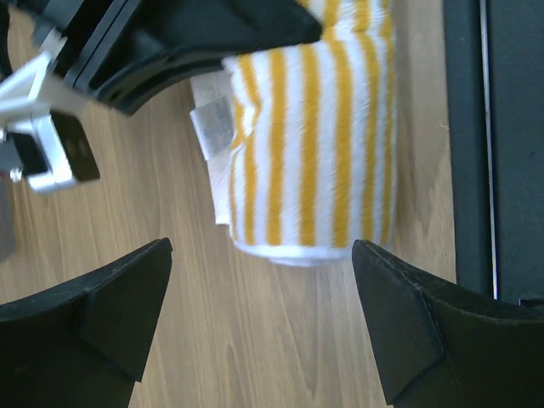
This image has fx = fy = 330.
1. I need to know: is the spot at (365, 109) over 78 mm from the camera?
yes
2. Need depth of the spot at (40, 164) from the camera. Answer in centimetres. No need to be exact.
Its depth is about 17 cm.
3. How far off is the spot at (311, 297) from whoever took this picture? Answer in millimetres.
It's roughly 248 mm from the lens.
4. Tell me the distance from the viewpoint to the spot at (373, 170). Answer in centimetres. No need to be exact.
About 18 cm.
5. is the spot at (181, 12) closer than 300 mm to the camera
yes
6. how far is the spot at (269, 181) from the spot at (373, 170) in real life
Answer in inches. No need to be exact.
I get 2 in.
